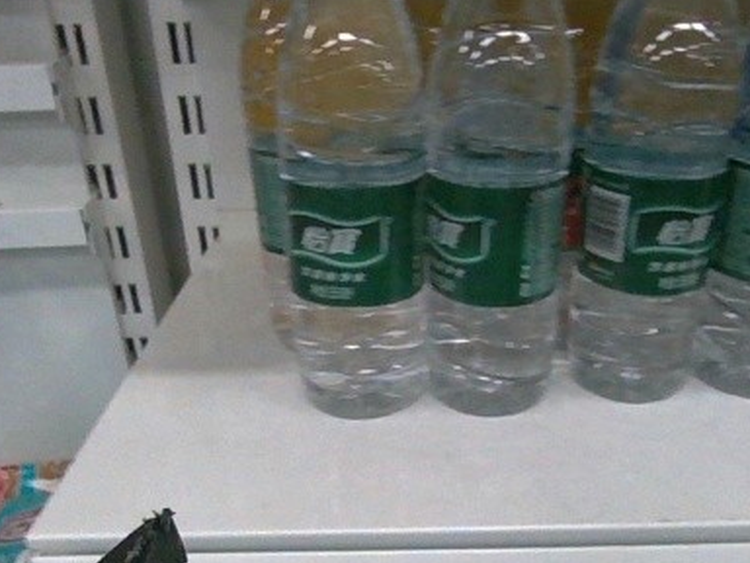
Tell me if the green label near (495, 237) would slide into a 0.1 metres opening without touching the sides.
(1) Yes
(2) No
(1)
